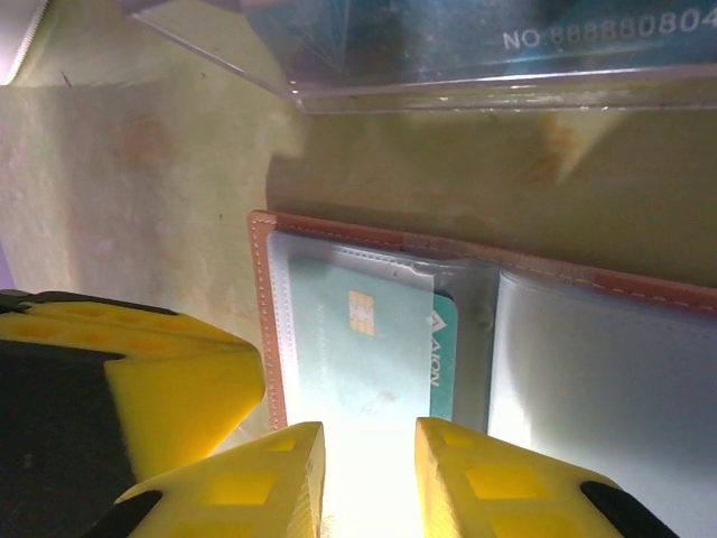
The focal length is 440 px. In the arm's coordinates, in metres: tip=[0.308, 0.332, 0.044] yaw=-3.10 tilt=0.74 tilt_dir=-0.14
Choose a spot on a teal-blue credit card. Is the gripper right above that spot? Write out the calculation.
Teal-blue credit card: at (444, 322)
Spot straight below the gripper: (416, 403)
Offset right in the picture: about 0.007 m
Offset up in the picture: about 0.024 m
Picture right, in the arm's axes = (cos(yaw), sin(yaw)) = (cos(-3.10), sin(-3.10)) = (-0.999, -0.042)
Picture up, in the arm's axes = (-sin(yaw), cos(yaw)) = (0.042, -0.999)
Move = offset right * picture right + offset up * picture up = 0.007 * (-0.999, -0.042) + 0.024 * (0.042, -0.999) = (-0.006, -0.024) m
New position = tip + move = (0.308, 0.332) + (-0.006, -0.024) = (0.302, 0.308) m
Length of the move = sqrt((-0.006)^2 + (-0.024)^2) = 0.025 m
Lined up (within 0.02 m)? 0.025 >= 0.02, so no
